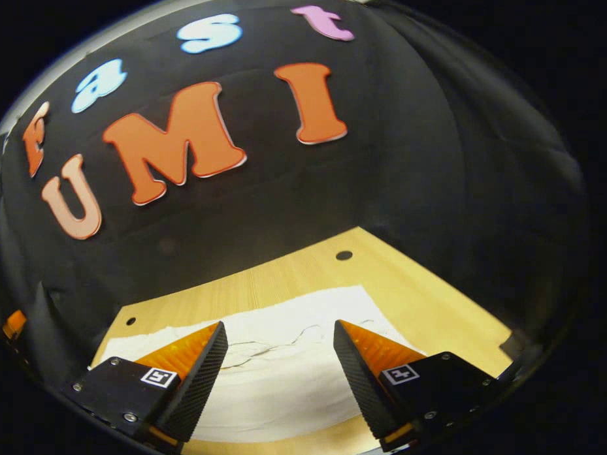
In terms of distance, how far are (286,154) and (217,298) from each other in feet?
1.815

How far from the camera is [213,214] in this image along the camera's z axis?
57.9cm

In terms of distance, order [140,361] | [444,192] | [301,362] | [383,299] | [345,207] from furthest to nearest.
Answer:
[345,207]
[444,192]
[383,299]
[301,362]
[140,361]

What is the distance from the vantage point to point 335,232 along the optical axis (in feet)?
2.706

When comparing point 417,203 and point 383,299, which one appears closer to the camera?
point 383,299

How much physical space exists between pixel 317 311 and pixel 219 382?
29.0 centimetres

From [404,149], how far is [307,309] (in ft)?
2.118

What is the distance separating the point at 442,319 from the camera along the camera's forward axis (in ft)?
1.070

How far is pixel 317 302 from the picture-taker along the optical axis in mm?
482

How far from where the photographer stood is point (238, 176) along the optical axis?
552mm

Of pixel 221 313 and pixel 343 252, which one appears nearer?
pixel 221 313

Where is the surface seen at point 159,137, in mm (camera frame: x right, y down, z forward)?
(-359, -273, 396)

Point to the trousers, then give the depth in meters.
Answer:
(281, 380), 0.281 meters

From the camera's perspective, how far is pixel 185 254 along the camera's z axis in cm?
60.4

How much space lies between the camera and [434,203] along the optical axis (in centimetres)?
63.0

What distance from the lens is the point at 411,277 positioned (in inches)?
19.32

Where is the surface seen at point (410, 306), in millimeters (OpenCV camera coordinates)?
(247, 195, 398)

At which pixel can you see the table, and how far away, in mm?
(418, 295), 421 mm

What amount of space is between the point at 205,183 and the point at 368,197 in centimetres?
57.4
